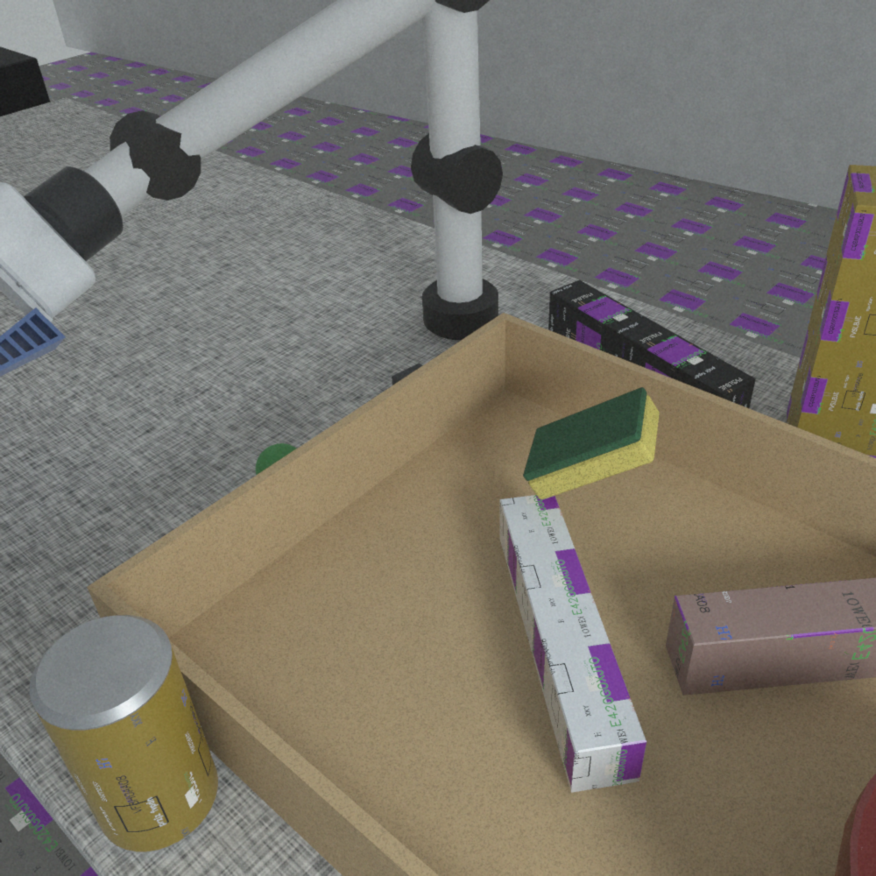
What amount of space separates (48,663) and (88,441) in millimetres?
371

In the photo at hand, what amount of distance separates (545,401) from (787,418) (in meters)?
0.202

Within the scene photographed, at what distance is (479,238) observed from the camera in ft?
2.684

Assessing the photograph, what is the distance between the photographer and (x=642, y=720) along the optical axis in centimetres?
51.7

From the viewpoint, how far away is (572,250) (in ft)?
8.553

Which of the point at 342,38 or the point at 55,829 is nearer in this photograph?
the point at 342,38

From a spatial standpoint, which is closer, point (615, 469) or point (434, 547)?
point (615, 469)

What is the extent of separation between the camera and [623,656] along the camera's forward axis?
1.815ft

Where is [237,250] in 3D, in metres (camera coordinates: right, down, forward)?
(-0.236, -0.221, 1.034)

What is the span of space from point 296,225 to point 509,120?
8.001 ft

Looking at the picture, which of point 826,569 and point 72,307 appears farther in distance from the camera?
point 72,307

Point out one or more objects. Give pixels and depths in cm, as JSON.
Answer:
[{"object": "box", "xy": [570, 648], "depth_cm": 51.0}, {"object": "sponge", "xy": [593, 444], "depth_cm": 57.7}]

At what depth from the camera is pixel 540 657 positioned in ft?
1.726

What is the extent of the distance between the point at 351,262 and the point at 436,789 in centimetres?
65.1

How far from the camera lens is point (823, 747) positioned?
1.635 feet

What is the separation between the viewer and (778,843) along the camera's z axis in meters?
0.457

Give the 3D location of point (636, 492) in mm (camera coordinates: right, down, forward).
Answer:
(152, 42, 671)

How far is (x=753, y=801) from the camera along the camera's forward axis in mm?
475
